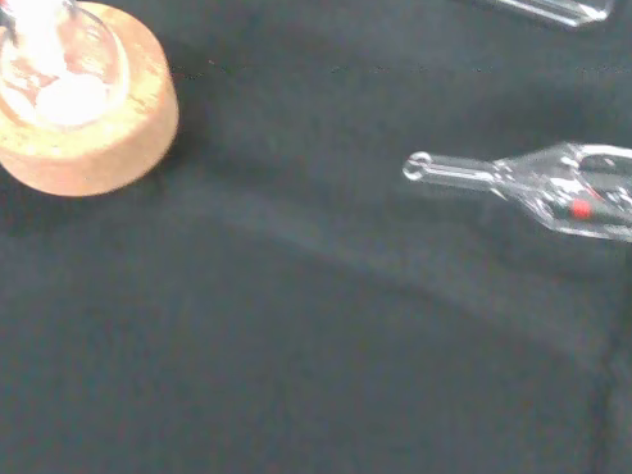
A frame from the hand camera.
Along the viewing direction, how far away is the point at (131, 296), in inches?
around 12.0in

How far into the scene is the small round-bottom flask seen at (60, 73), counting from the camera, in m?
around 0.305m

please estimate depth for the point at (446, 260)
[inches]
around 12.4in

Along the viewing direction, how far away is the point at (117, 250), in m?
around 0.313m

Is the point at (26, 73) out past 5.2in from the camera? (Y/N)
Y

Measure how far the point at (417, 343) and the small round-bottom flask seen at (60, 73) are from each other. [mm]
around 172mm

